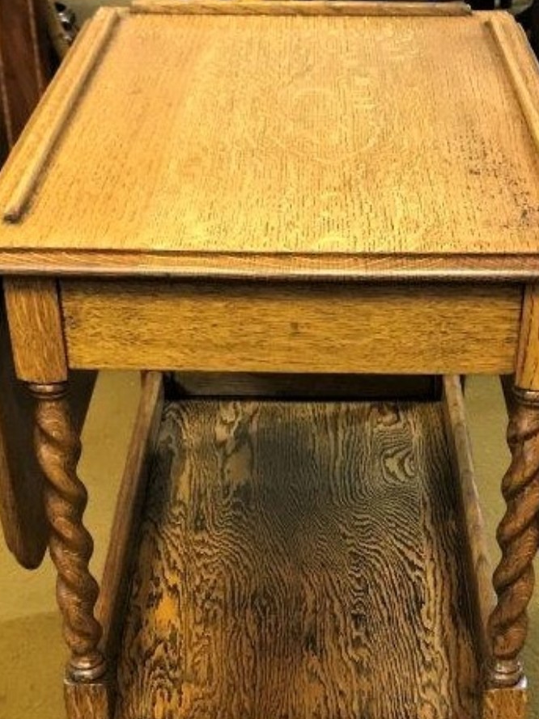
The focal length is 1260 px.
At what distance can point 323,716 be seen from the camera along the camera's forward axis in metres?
1.25

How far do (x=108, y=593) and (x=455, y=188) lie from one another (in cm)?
57

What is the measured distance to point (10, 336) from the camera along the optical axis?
3.55ft

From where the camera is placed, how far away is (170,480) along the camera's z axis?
1.63 meters

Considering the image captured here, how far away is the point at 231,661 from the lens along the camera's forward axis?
52.4 inches

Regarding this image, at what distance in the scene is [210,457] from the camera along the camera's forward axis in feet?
5.53

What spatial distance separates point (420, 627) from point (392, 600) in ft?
0.19

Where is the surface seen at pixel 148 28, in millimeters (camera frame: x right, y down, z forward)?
(-147, -400, 1587)

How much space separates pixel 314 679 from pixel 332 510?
1.04 feet

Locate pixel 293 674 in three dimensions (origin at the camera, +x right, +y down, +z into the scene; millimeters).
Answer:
(25, 335, 1314)

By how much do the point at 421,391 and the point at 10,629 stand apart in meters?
0.69

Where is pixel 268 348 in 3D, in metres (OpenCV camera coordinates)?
(0.00, -0.01, 1.04)

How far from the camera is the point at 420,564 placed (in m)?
1.48

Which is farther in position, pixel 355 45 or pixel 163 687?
pixel 355 45

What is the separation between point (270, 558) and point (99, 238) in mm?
597

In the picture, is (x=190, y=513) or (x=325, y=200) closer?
(x=325, y=200)

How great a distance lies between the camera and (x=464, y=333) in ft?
3.39

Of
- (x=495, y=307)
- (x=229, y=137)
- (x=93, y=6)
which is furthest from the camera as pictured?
(x=93, y=6)

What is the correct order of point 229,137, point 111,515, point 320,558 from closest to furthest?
1. point 229,137
2. point 320,558
3. point 111,515

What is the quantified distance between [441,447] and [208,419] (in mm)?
329

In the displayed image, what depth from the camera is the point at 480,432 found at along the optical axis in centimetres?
227

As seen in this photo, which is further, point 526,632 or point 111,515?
point 111,515

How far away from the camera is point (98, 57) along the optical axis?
1.47m
